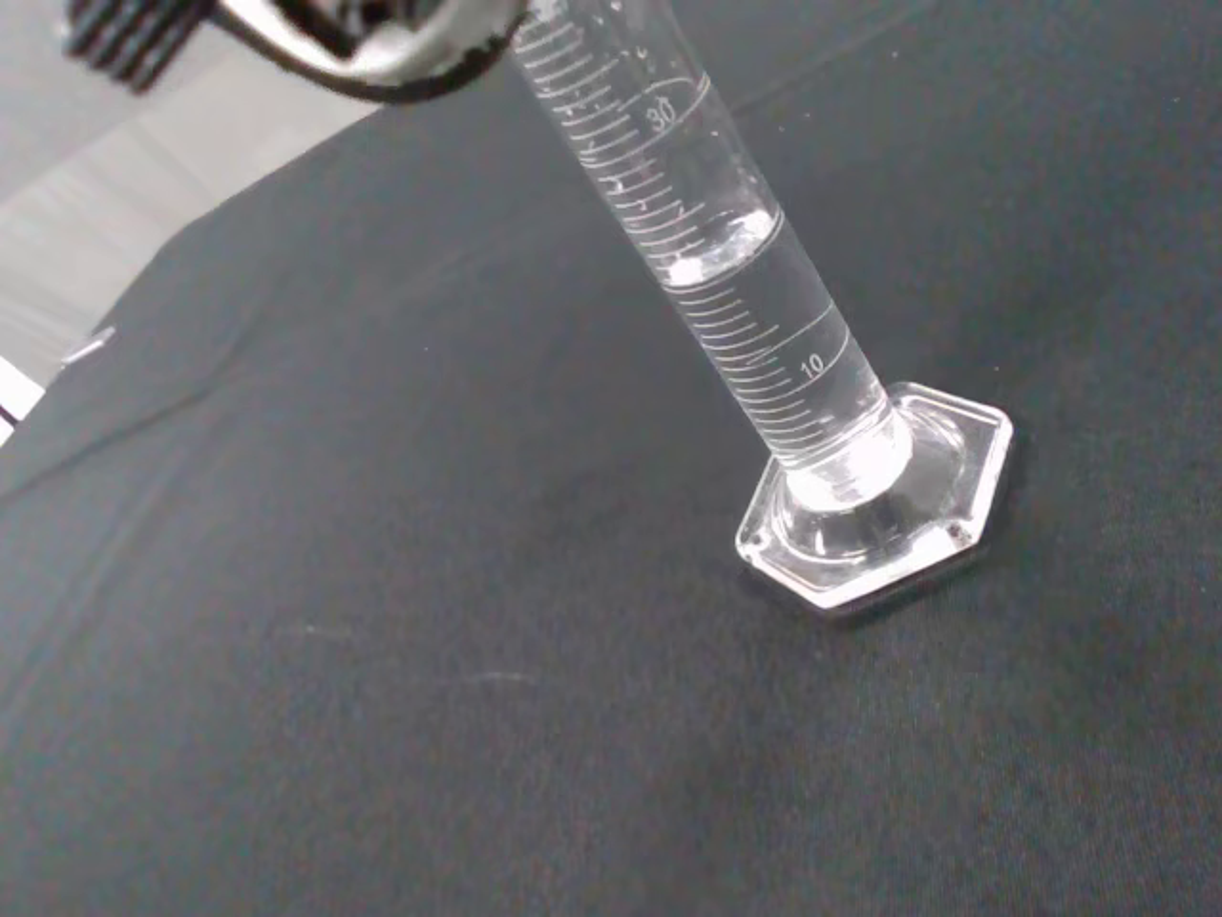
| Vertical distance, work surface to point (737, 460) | 0.00 m |
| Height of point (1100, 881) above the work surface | 0.00 m |
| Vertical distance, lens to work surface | 0.17 m |
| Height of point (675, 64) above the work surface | 0.11 m |
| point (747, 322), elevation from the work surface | 0.06 m |
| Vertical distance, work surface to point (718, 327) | 0.06 m |
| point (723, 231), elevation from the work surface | 0.08 m |
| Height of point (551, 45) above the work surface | 0.12 m |
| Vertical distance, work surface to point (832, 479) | 0.02 m |
